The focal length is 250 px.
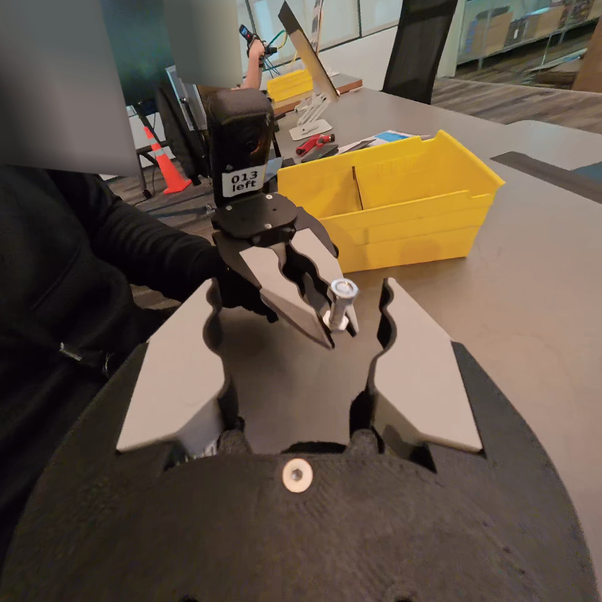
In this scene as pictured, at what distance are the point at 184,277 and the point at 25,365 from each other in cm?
16.3

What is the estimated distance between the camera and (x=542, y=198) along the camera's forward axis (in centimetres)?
39.2

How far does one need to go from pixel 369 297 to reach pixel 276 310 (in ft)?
0.622

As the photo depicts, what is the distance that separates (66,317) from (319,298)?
0.723 ft

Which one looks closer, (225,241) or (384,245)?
(225,241)

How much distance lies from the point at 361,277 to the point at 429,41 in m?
1.496

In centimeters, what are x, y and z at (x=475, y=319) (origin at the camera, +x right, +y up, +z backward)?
(19.2, -2.0, -27.8)

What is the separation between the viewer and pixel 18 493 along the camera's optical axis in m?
0.161

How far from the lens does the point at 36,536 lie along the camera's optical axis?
44 millimetres

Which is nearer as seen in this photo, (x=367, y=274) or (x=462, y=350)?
(x=462, y=350)

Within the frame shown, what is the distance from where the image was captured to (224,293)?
0.307 metres

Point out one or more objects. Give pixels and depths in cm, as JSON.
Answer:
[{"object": "bolt", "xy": [341, 299], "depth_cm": 15.0}, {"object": "yellow bin", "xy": [407, 228], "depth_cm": 31.0}]

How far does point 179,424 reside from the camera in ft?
0.202

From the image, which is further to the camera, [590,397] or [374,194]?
[374,194]

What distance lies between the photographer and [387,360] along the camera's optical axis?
8.1cm

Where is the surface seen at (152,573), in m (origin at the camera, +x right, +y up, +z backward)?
(-0.023, -0.041, -0.038)

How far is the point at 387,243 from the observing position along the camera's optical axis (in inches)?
13.01

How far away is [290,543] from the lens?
4.1cm
